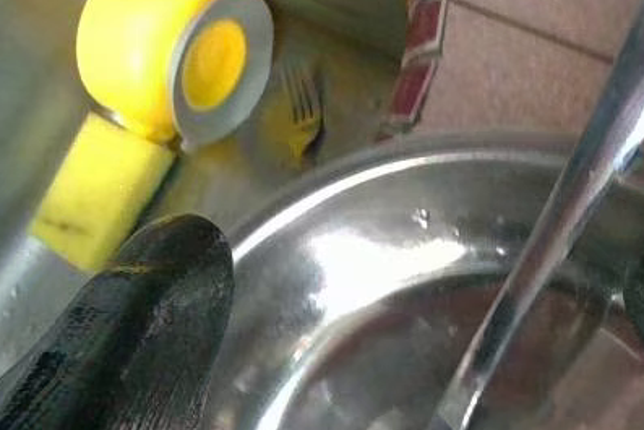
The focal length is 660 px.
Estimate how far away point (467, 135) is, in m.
0.128
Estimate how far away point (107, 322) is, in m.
0.071
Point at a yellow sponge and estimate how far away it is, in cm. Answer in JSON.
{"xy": [111, 172], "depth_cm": 40.3}
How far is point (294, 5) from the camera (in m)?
0.372
